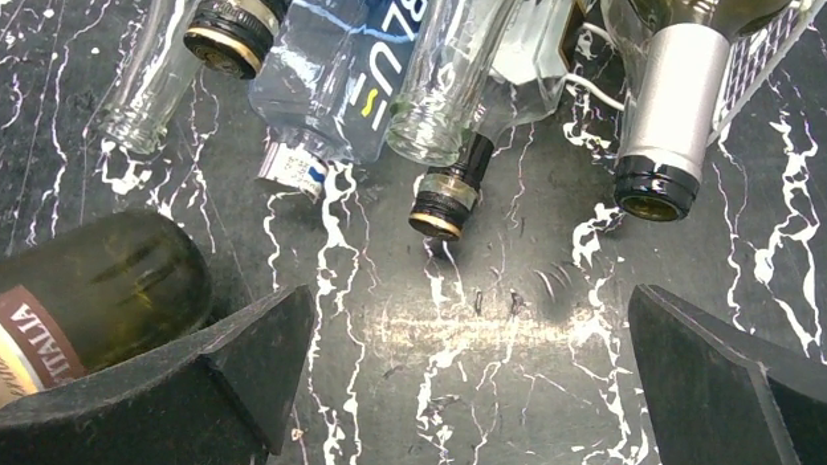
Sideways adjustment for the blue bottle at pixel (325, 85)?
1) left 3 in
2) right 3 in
1) left 3 in

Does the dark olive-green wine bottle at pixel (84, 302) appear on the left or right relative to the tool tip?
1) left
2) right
1) left

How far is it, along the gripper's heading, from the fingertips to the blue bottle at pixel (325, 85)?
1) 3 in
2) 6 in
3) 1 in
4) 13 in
2) 6 in

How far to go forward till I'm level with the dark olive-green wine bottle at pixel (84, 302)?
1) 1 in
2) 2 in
2) 2 in

